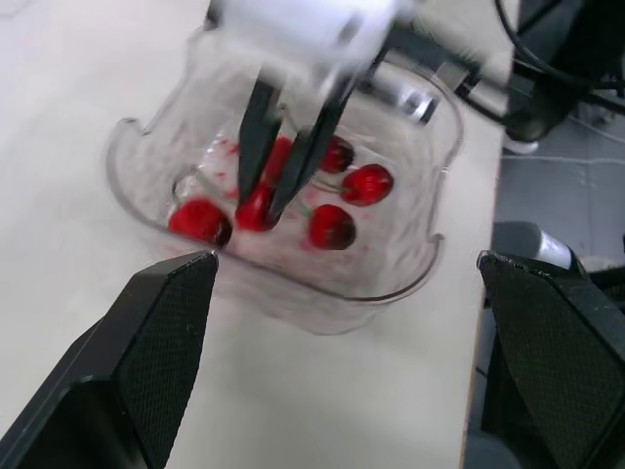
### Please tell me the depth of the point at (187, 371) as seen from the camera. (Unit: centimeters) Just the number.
7.9

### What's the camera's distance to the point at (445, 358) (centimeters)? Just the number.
22.0

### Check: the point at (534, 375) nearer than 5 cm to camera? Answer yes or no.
no

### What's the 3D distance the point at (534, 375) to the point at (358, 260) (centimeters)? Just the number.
16.5

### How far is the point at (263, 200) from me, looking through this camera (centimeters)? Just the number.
21.8

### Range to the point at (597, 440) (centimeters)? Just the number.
6.1

